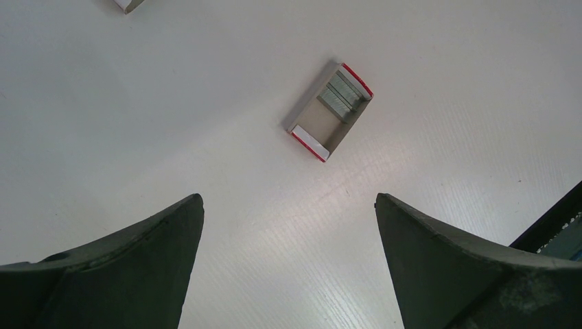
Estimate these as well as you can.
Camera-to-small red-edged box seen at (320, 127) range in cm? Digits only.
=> 23.4
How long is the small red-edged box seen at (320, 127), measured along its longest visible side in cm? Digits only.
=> 6.8
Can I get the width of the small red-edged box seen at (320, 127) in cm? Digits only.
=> 3.9
